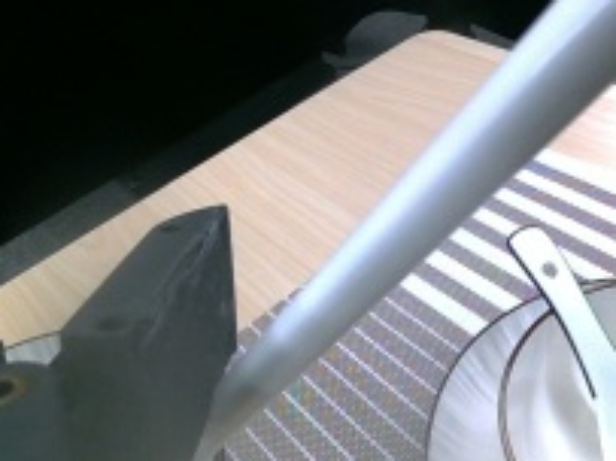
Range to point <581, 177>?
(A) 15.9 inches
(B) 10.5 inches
A
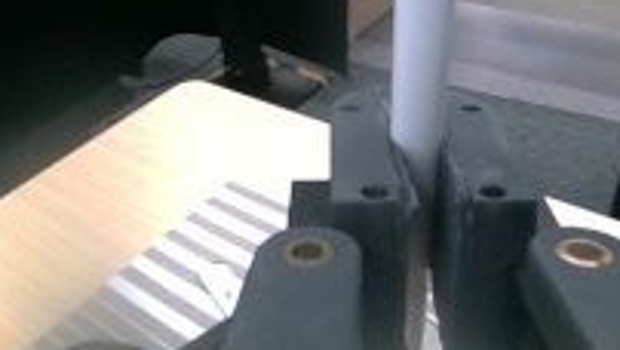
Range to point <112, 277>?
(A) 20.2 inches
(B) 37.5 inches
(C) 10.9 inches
A
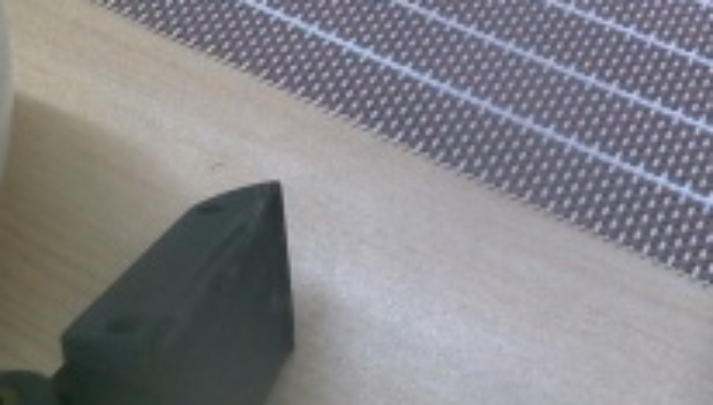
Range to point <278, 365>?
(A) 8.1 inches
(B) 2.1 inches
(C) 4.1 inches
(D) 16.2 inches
C
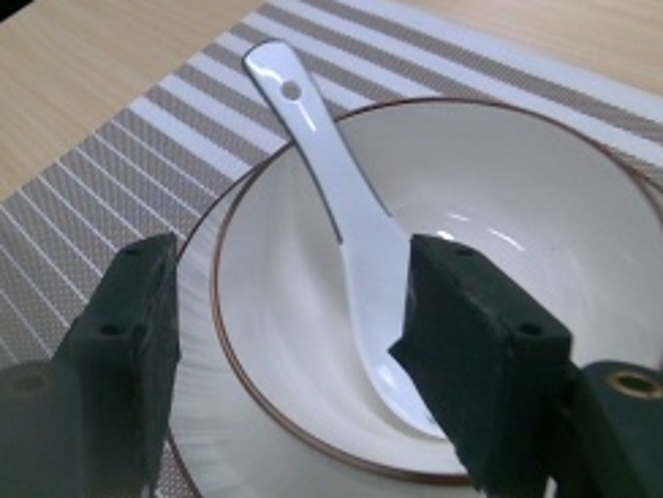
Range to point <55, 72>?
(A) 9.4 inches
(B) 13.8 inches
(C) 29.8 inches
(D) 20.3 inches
B
